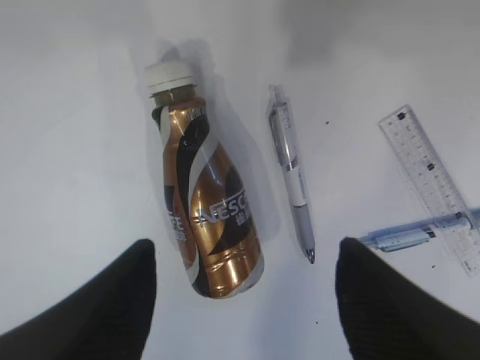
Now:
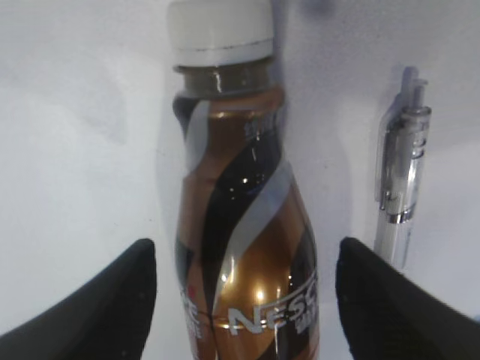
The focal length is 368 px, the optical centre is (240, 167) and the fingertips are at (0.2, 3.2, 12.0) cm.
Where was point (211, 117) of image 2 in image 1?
[170, 112]
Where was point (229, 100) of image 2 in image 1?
[178, 103]
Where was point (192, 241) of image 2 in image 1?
[172, 180]
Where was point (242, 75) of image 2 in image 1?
[182, 92]
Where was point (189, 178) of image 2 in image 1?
[165, 149]
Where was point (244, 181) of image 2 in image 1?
[192, 140]
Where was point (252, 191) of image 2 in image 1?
[197, 145]
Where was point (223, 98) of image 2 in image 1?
[175, 103]
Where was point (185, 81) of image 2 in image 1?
[156, 101]
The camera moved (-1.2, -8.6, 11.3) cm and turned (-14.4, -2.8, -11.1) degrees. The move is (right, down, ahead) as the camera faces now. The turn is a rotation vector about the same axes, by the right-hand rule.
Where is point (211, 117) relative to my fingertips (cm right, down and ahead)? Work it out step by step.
Match in image 1: (170, 112)
Lens distortion: small
With the camera's turn undone = (170, 112) rotated by (14.4, 2.8, 11.1) degrees = (206, 1)
Parallax in y = 1 - 117 = -116 px
Pixels from centre = 1 - 167 = -166 px
Depth = (focal length * move down - pixels from centre * move ahead) / parallax = (368 * (-8.6) - (-166) * 11.3) / (-116) = (-3164.8 - (-1875.8)) / (-116) = -1289 / (-116) = 11.1 cm
Right of the camera = (x - centre x) * depth / focal length = (211 - 240) * 11.1 / 368 = -0.9 cm
Down from the camera = (y - centre y) * depth / focal length = (117 - 167) * 11.1 / 368 = -1.5 cm
From the fingertips = (right, down, depth) - fingertips = (-0.9, -1.5, 11.1) - (0.2, 3.2, 12.0) = (-1.1, -4.7, -0.9) cm
If I closed now, would that point be between the fingertips? no
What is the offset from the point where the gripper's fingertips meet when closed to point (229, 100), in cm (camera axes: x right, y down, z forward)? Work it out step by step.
Match in image 1: (178, 103)
Lens distortion: small
With the camera's turn undone = (178, 103) rotated by (14.4, 2.8, 11.1) degrees = (216, -8)
Parallax in y = -8 - 100 = -108 px
Pixels from centre = -8 - 167 = -175 px
Depth = (focal length * move down - pixels from centre * move ahead) / parallax = (368 * (-8.6) - (-175) * 11.3) / (-108) = (-3164.8 - (-1977.5)) / (-108) = -1187.3 / (-108) = 11.0 cm
Right of the camera = (x - centre x) * depth / focal length = (229 - 240) * 11.0 / 368 = -0.3 cm
Down from the camera = (y - centre y) * depth / focal length = (100 - 167) * 11.0 / 368 = -2.0 cm
From the fingertips = (right, down, depth) - fingertips = (-0.3, -2.0, 11.0) - (0.2, 3.2, 12.0) = (-0.5, -5.2, -1.0) cm
If I closed now, would that point be between the fingertips? no
